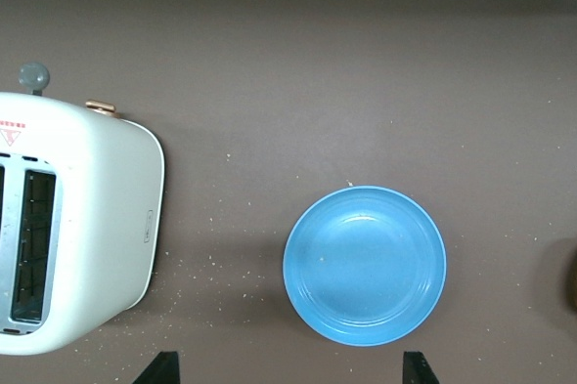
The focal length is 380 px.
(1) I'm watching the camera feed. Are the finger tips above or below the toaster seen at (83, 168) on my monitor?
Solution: The finger tips appear below the toaster seen at (83, 168) in the picture.
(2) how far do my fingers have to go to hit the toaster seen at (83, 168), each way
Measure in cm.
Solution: Head 18.1 cm left, 8.9 cm up and 15.2 cm forward.
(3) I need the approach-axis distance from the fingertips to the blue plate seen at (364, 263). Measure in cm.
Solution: About 31.1 cm along the axis.
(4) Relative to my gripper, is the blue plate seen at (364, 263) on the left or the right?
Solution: Should be right.
